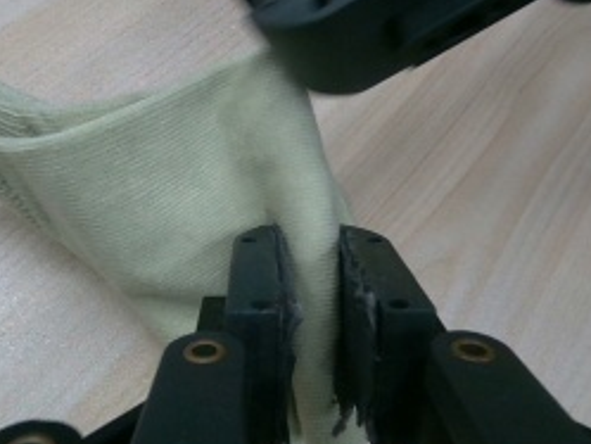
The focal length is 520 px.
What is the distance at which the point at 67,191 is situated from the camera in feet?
0.282

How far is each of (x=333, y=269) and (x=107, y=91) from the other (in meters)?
0.081

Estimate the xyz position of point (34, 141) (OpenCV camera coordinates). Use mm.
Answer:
(-42, -13, 81)

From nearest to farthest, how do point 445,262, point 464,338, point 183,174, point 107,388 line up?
1. point 464,338
2. point 183,174
3. point 107,388
4. point 445,262

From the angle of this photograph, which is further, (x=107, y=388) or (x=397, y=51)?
(x=107, y=388)

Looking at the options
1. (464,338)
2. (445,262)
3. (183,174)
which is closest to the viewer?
(464,338)

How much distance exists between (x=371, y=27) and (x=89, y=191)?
0.174 ft

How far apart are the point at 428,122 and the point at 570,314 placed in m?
0.070

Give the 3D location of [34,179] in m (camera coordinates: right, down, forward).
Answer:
(-0.044, -0.007, 0.085)

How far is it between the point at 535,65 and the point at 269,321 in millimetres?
157

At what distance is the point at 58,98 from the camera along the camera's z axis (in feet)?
0.424

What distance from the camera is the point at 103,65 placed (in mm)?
136

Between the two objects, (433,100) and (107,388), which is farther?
(433,100)

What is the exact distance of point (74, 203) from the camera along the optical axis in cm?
9.3

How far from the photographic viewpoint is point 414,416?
73 millimetres

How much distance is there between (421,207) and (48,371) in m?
0.106

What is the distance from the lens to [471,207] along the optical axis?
0.510ft

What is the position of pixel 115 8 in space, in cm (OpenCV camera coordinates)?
(-5.0, -6.0, 14.2)

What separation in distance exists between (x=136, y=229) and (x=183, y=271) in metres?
0.012

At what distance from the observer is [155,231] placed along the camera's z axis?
0.303 ft

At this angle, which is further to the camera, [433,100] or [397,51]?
[433,100]

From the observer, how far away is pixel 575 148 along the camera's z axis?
6.88 inches

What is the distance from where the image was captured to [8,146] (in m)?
0.081
